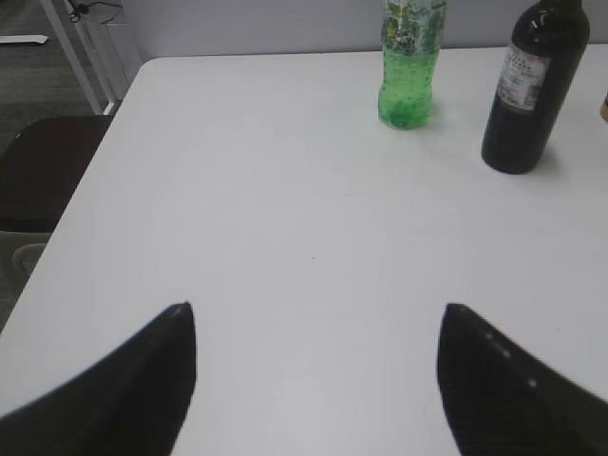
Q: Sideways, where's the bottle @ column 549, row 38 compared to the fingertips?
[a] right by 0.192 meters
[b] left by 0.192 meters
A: a
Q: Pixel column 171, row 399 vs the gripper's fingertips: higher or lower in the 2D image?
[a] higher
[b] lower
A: b
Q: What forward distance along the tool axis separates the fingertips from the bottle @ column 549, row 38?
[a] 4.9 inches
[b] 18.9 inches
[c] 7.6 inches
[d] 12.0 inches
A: d
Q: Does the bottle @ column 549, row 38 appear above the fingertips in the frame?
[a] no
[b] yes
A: b
